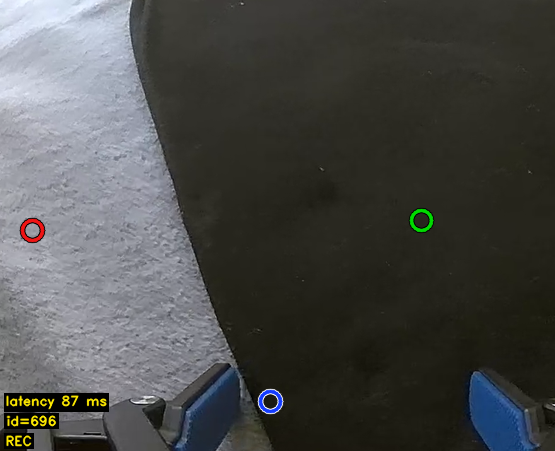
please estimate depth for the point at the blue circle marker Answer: That's 15.1 centimeters.
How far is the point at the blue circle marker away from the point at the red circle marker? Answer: Looks like 12.1 centimeters.
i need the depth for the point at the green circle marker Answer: Estimated at 18.5 centimeters.
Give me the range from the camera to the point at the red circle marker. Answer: Maybe 20.1 centimeters.
